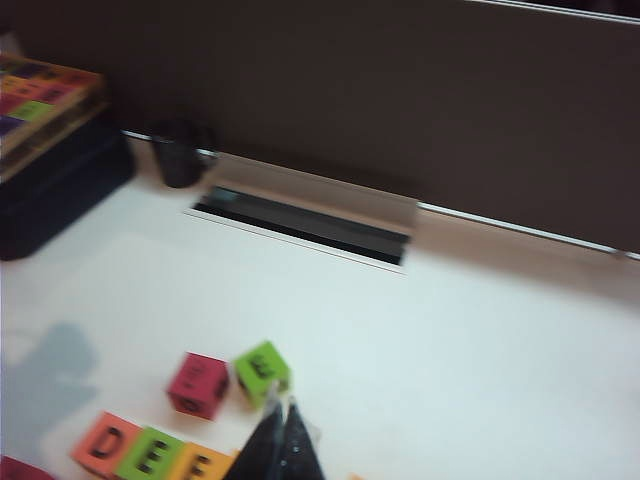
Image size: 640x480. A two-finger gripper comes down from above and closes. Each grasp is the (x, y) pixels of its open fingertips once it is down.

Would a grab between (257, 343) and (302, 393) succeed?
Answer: Yes

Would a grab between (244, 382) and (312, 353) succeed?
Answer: No

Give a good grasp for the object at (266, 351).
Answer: [[231, 402], [289, 353]]

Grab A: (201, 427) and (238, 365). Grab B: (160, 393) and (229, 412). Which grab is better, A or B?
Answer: B

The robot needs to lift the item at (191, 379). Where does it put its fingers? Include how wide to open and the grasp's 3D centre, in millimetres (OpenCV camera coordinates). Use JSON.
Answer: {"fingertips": [[172, 372], [233, 402]], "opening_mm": 86, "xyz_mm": [-145, 175, 537]}

